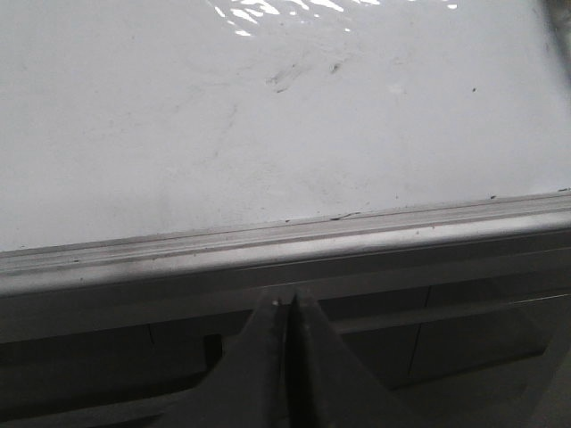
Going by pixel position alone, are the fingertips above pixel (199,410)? Yep.
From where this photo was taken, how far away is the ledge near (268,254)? 19.7 cm.
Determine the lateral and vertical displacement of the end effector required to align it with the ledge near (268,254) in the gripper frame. 0.6 cm to the left / 2.2 cm down.
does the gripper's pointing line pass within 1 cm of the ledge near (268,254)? Nope.
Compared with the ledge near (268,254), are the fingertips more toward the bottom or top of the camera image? Bottom.
